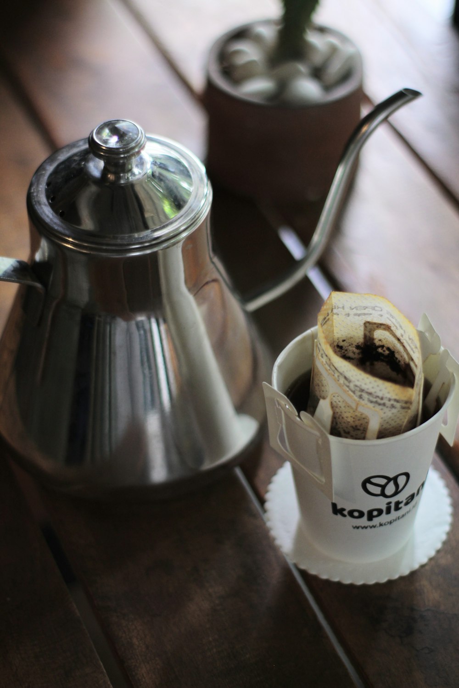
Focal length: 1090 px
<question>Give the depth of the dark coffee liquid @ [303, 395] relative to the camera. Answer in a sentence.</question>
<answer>The dark coffee liquid @ [303, 395] appears at a camera distance of 0.560 meters.</answer>
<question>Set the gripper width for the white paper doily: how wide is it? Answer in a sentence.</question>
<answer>The white paper doily measures 0.098 meters across.</answer>
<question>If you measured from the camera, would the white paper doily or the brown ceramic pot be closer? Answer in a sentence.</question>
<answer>The nearer to the camera, of the white paper doily and the brown ceramic pot, is the white paper doily.</answer>
